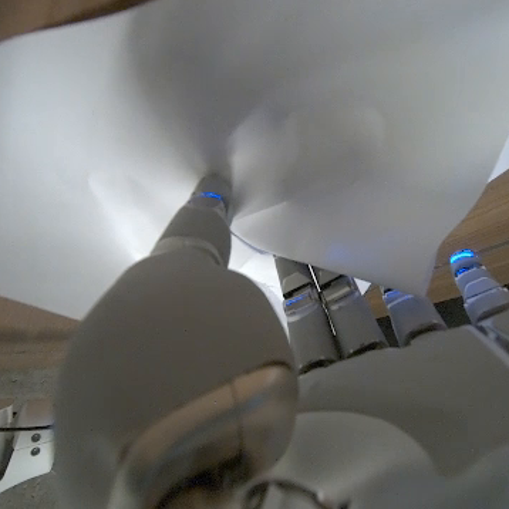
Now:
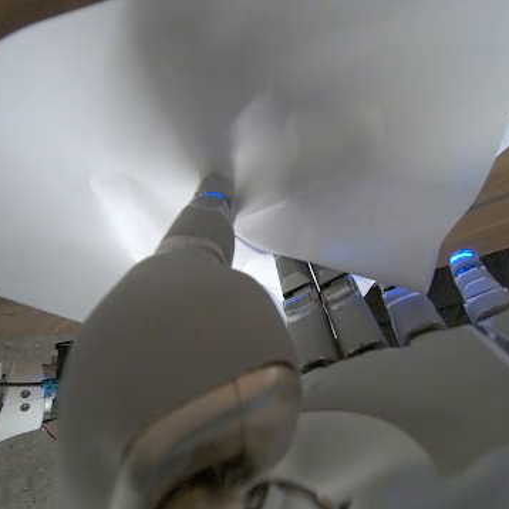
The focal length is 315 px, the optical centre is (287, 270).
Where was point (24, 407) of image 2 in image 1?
[35, 451]
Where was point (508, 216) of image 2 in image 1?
out of view
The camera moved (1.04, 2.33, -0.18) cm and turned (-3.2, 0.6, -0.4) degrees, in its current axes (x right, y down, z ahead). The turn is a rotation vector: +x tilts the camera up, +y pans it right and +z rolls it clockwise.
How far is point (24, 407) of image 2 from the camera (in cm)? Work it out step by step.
In image 1: (35, 451)
Lens distortion: small, but non-square pixels can throw off triangulation
Depth ≈ 34.2 cm
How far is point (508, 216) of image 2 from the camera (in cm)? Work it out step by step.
In image 1: out of view, so can't triangulate
Depth ≈ 37.7 cm
